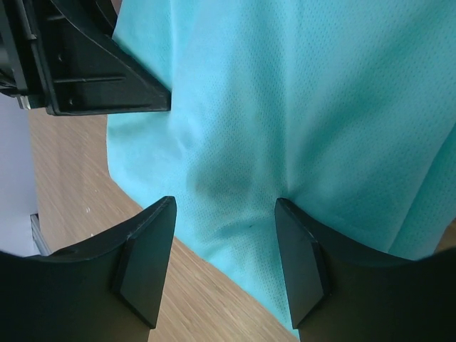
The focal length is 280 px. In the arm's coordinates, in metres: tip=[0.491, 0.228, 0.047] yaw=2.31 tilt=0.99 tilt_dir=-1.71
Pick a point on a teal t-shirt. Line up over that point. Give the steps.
Teal t-shirt: at (306, 100)
Where the gripper would land: (242, 198)
Offset right in the picture ≈ 0.036 m
Offset up in the picture ≈ 0.053 m
Picture right, in the arm's axes = (cos(yaw), sin(yaw)) = (cos(2.31), sin(2.31)) = (-0.674, 0.739)
Picture up, in the arm's axes = (-sin(yaw), cos(yaw)) = (-0.739, -0.674)
Move = offset right * picture right + offset up * picture up = 0.036 * (-0.674, 0.739) + 0.053 * (-0.739, -0.674) = (-0.063, -0.009) m
New position = tip + move = (0.491, 0.228) + (-0.063, -0.009) = (0.428, 0.219) m
Length of the move = sqrt((-0.063)^2 + (-0.009)^2) = 0.064 m
Lined up already (within 0.02 m)? 0.064 >= 0.02, so no
